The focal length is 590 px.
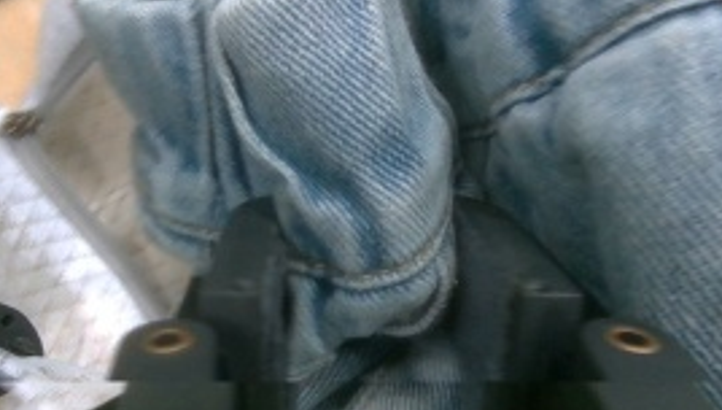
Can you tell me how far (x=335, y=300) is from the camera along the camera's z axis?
0.086 m

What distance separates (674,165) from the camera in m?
0.072

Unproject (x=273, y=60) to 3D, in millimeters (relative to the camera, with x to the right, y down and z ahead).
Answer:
(-12, -20, 80)

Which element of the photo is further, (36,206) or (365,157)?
(36,206)

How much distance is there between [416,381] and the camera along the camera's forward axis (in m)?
0.091

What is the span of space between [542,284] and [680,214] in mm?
18

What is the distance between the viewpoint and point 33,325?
0.133 m

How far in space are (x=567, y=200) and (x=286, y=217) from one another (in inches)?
1.55

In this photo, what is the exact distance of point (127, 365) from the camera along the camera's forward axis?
62 millimetres

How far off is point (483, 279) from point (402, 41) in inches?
1.37

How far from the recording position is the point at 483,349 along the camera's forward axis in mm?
81

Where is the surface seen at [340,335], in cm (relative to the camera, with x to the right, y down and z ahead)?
(-0.3, 2.0, 8.8)

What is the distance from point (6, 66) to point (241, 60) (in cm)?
13.1

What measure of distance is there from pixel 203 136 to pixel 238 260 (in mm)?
25

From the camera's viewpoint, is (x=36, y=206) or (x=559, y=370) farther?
(x=36, y=206)

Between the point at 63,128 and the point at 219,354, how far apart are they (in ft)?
0.387

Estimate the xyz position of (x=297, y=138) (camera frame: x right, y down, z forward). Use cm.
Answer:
(-0.9, -0.9, 8.3)

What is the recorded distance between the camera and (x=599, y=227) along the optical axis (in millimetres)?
80

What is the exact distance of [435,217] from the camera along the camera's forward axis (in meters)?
0.087

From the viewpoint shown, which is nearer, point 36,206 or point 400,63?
point 400,63

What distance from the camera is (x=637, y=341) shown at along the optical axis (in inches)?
2.73
